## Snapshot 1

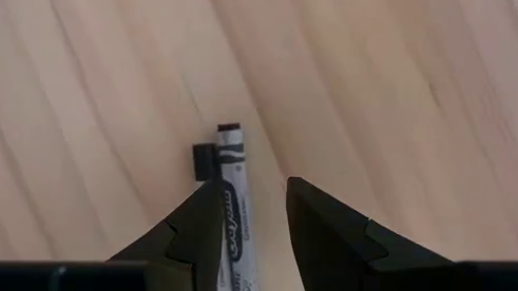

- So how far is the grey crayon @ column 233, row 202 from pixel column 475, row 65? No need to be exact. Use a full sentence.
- The Euclidean distance from the grey crayon @ column 233, row 202 to pixel column 475, row 65 measures 103 millimetres.
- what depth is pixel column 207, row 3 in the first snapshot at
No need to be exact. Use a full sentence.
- Judging by eye, pixel column 207, row 3 in the first snapshot is 125 millimetres from the camera.
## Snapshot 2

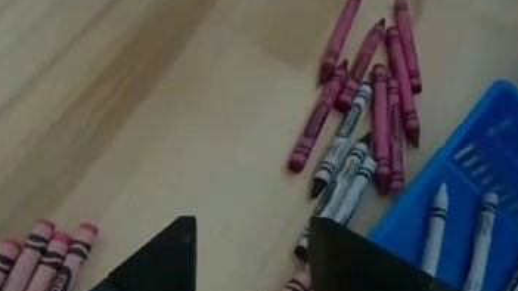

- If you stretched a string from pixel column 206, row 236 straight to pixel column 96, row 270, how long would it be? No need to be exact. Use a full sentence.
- From pixel column 206, row 236 to pixel column 96, row 270 it is 53 millimetres.
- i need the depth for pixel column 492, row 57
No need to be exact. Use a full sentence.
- The distance from the camera to pixel column 492, row 57 comes out to 375 millimetres.
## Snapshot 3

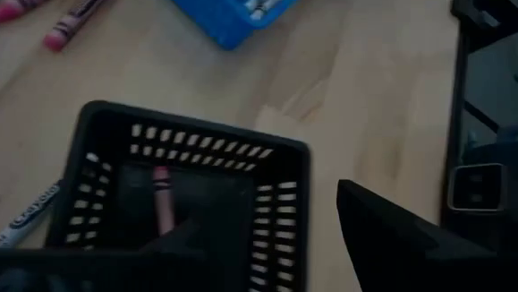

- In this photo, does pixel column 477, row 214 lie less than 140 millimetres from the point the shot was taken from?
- no
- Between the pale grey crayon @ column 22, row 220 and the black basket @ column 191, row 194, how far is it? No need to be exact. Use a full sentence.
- The actual distance between the black basket @ column 191, row 194 and the pale grey crayon @ column 22, row 220 is close to 83 millimetres.
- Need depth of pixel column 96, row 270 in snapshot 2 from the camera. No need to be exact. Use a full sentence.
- Pixel column 96, row 270 in snapshot 2 is at a depth of 199 millimetres.
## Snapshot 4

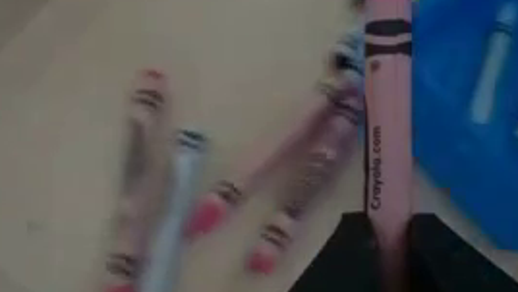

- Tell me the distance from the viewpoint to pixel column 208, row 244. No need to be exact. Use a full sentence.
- Pixel column 208, row 244 sits 228 millimetres from the camera.
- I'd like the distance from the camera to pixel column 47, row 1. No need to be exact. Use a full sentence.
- Judging by eye, pixel column 47, row 1 is 246 millimetres from the camera.
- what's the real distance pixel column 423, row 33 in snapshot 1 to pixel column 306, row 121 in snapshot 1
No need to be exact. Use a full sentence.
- The direct distance between pixel column 423, row 33 in snapshot 1 and pixel column 306, row 121 in snapshot 1 works out to 55 millimetres.
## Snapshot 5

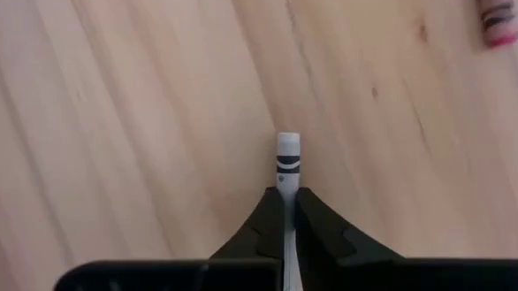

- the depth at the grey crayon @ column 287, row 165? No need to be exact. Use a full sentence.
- Seen from the camera, the grey crayon @ column 287, row 165 lies at a depth of 105 millimetres.
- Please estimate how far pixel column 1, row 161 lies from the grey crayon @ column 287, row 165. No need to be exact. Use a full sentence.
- The 3D distance between pixel column 1, row 161 and the grey crayon @ column 287, row 165 comes to 113 millimetres.
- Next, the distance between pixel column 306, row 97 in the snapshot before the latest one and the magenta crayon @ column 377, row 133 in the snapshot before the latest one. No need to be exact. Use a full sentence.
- The direct distance between pixel column 306, row 97 in the snapshot before the latest one and the magenta crayon @ column 377, row 133 in the snapshot before the latest one works out to 156 millimetres.
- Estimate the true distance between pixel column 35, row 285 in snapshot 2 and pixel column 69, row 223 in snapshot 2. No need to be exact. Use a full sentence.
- The distance separating pixel column 35, row 285 in snapshot 2 and pixel column 69, row 223 in snapshot 2 is roughly 32 millimetres.
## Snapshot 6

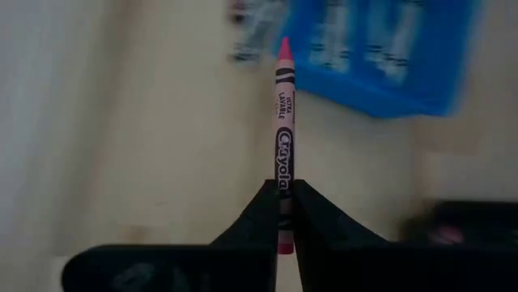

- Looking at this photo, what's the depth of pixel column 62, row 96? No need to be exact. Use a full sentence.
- From where the picture was taken, pixel column 62, row 96 is about 209 millimetres away.
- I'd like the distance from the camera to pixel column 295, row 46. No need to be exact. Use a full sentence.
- Pixel column 295, row 46 appears at a camera distance of 216 millimetres.
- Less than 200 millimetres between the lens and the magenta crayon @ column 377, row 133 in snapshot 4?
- yes
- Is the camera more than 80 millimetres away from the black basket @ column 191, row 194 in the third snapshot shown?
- yes
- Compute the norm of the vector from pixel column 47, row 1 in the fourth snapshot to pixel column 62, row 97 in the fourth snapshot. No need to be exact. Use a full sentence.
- The direct distance between pixel column 47, row 1 in the fourth snapshot and pixel column 62, row 97 in the fourth snapshot works out to 40 millimetres.
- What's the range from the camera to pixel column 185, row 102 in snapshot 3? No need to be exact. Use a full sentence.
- The distance from the camera to pixel column 185, row 102 in snapshot 3 comes out to 195 millimetres.
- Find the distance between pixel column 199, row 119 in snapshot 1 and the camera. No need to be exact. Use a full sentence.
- Measured from the camera, pixel column 199, row 119 in snapshot 1 is 127 millimetres away.
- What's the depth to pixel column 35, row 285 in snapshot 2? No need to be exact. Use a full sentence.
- From where the picture was taken, pixel column 35, row 285 in snapshot 2 is about 181 millimetres away.
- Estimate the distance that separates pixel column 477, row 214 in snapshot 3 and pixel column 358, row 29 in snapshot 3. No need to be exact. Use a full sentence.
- A string stretched from pixel column 477, row 214 in snapshot 3 to pixel column 358, row 29 in snapshot 3 would measure 195 millimetres.
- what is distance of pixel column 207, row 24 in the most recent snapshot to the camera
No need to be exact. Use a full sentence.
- Pixel column 207, row 24 in the most recent snapshot has a depth from the camera of 225 millimetres.
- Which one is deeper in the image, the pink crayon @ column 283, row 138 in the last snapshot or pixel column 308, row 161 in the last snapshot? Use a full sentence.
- Of pixel column 308, row 161 in the last snapshot and the pink crayon @ column 283, row 138 in the last snapshot, the more distant from the viewpoint is pixel column 308, row 161 in the last snapshot.
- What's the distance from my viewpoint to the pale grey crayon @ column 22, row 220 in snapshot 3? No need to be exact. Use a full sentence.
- In camera coordinates, the pale grey crayon @ column 22, row 220 in snapshot 3 has a depth of 144 millimetres.
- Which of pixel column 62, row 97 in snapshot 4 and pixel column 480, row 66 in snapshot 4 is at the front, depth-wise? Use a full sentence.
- The nearer to the camera, of pixel column 62, row 97 in snapshot 4 and pixel column 480, row 66 in snapshot 4, is pixel column 62, row 97 in snapshot 4.
